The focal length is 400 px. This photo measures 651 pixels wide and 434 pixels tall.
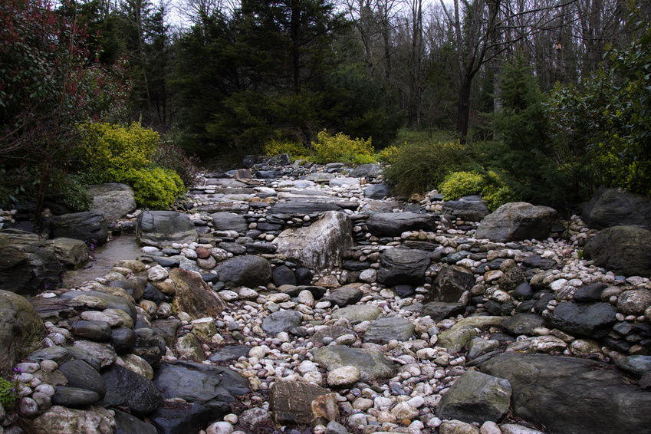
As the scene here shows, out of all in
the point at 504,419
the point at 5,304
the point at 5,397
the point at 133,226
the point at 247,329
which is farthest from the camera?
the point at 133,226

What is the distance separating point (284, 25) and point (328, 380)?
1389 cm

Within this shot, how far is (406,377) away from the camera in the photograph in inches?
137

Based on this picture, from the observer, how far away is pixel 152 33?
1994cm

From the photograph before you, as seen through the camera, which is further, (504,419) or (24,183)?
(24,183)

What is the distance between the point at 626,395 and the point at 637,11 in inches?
120

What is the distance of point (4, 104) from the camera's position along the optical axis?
4.45m

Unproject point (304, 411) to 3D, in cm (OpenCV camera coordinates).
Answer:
(-15, 138, 284)

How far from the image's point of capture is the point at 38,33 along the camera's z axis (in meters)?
5.10

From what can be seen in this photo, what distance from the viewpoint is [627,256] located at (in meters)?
3.98

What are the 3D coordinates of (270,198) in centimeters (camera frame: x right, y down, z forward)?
(-107, -35, 776)

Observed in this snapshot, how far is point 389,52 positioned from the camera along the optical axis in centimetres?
2352

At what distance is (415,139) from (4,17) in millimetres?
9176

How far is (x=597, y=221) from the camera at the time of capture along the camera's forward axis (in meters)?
4.98

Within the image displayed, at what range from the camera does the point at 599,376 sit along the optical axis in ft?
9.55

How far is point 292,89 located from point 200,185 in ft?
23.6

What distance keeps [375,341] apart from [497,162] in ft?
12.4

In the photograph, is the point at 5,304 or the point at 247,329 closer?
the point at 5,304

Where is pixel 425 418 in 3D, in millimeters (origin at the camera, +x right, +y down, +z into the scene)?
(723, 1460, 2904)

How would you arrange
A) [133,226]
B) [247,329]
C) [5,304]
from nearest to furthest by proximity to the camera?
[5,304]
[247,329]
[133,226]

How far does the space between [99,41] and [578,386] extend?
13430 mm

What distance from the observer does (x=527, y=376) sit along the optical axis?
10.1 feet

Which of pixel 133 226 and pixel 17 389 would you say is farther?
pixel 133 226
